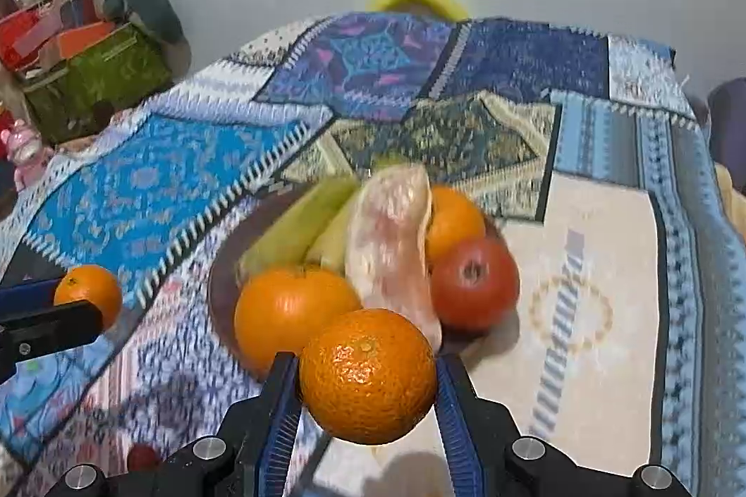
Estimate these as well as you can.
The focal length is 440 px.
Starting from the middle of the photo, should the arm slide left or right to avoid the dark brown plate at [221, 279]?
right

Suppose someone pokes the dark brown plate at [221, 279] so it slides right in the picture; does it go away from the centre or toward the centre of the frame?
toward the centre

